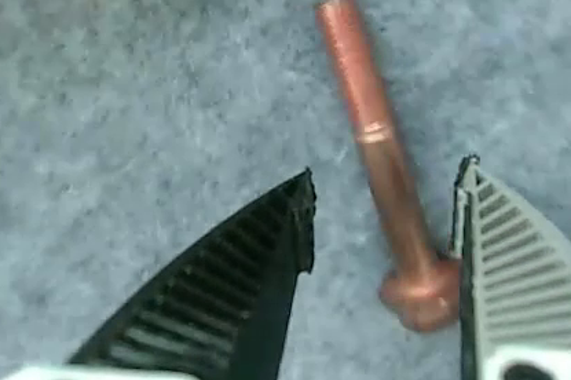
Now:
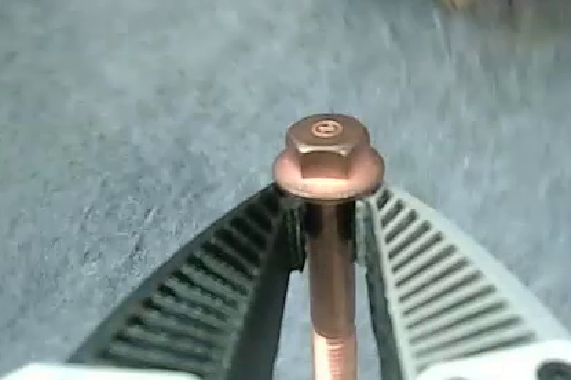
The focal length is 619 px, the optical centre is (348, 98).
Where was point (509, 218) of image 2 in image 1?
[109, 229]
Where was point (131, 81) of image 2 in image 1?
out of view
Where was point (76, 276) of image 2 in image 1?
out of view
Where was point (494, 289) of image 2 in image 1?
on the gripper
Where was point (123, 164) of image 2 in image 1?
out of view
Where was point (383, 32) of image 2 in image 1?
out of view
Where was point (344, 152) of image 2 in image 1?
moved
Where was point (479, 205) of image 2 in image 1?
[66, 217]
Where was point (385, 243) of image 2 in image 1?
on the gripper
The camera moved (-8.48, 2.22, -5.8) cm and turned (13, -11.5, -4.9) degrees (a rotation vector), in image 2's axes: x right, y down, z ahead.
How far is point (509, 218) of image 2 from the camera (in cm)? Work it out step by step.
Match in image 1: (109, 229)
Lens distortion: small
Corrected for the turn = (109, 229) rotated by (-13, 11.5, 4.9) degrees = (215, 357)
Shift in x = 215 - 509 = -294 px
Pixels from centre = 215 - 348 = -133 px
Depth = (focal length · move right - pixels from centre · move ahead) / shift = (619 · (-8.48) - (-133) · (-5.8)) / (-294) = (-5249.12 - 771.4) / (-294) = -6020.52 / (-294) = 20.5 cm
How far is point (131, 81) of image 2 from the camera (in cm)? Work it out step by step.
Match in image 1: out of view, so can't triangulate
Depth by eye ≈ 23.8 cm
